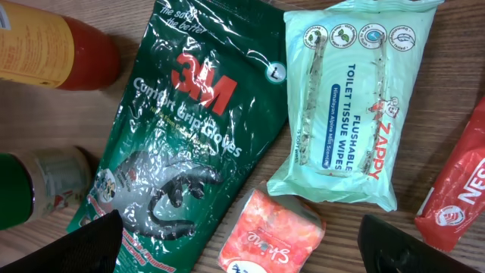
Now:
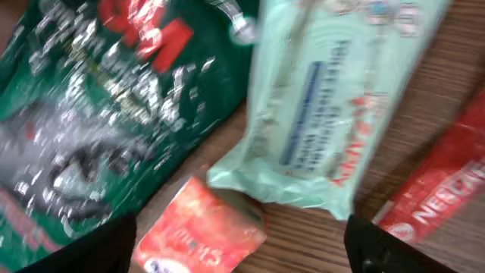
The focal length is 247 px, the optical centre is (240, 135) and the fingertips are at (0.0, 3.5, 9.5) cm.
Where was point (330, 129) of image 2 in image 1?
[357, 133]
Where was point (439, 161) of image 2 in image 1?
[471, 143]
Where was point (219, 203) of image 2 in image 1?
[280, 208]
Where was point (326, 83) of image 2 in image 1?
[346, 99]
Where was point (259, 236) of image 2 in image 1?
[318, 233]
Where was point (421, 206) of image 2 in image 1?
[465, 188]
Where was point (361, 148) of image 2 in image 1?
[386, 144]
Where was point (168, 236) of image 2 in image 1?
[243, 241]
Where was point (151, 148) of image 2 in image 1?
[220, 173]
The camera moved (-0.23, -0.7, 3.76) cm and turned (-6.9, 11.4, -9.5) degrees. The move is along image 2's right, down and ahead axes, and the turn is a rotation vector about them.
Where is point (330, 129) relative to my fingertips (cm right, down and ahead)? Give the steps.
Match in image 1: (357, 133)
Lens distortion: small
Without the rotation = (357, 133) rotated by (6.9, -11.4, 9.5) degrees = (303, 119)
Parallax in x = 303 − 330 = -27 px
Pixels from centre = 303 − 240 = 63 px
Depth = (focal length × move right − pixels from centre × move ahead) ÷ parallax = (247 × (-0.23) − 63 × 3.76) ÷ (-27) = (-56.81 − 236.88) ÷ (-27) = -293.69 ÷ (-27) = 10.9 cm
Right of the camera = (x − centre x) × depth ÷ focal length = (330 − 240) × 10.9 ÷ 247 = 4.0 cm
Down from the camera = (y − centre y) × depth ÷ focal length = (129 − 135) × 10.9 ÷ 247 = -0.3 cm
Offset = (right, down, depth) − fingertips = (4.0, -0.3, 10.9) − (0.0, 3.5, 9.5) = (4.0, -3.8, 1.4) cm
Would closing now pinch that exact spot? no
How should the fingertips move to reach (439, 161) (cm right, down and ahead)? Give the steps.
Match in image 1: (471, 143)
Lens distortion: small
Without the rotation = (471, 143) rotated by (6.9, -11.4, 9.5) degrees = (390, 143)
Parallax in x = 390 − 439 = -49 px
Pixels from centre = 390 − 240 = 150 px
Depth = (focal length × move right − pixels from centre × move ahead) ÷ parallax = (247 × (-0.23) − 150 × 3.76) ÷ (-49) = (-56.81 − 564) ÷ (-49) = -620.81 ÷ (-49) = 12.7 cm
Right of the camera ≈ 10.4 cm
Down from the camera ≈ 1.3 cm
Offset = (right, down, depth) − fingertips = (10.4, 1.3, 12.7) − (0.0, 3.5, 9.5) = (10.4, -2.2, 3.2) cm
Would closing now pinch that exact spot? no
